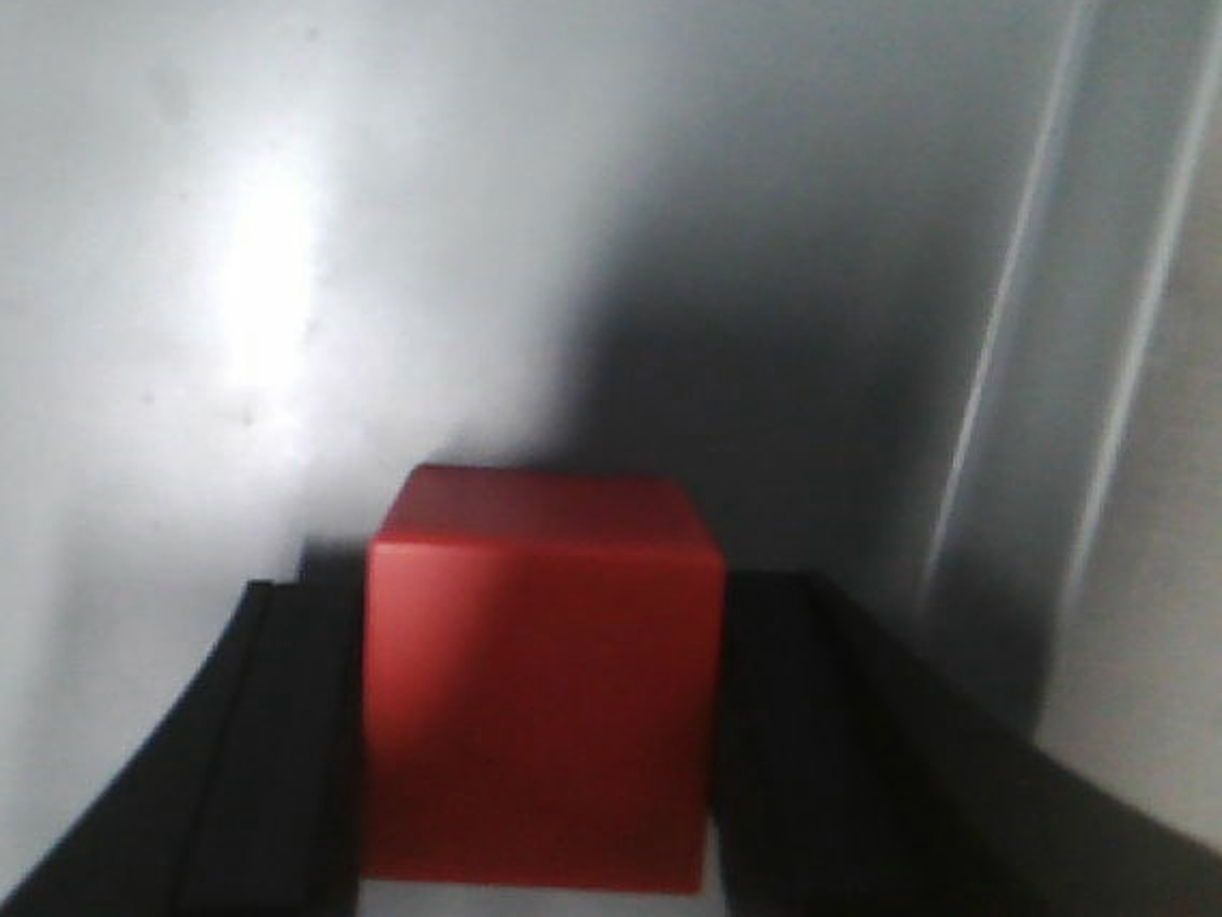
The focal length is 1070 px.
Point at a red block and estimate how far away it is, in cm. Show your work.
Location: (541, 668)
Opposite edges: (365, 670), (715, 688)
Apparent span = sqrt((715 - 365)^2 + (688 - 670)^2) = 350 px
True span ≈ 3.5 cm
Distance = focal length * true span / apparent span = 1070 * 3.5 / 350 = 10.7 cm
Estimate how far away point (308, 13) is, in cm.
13.8
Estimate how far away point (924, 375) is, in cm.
14.1
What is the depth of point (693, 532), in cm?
11.5
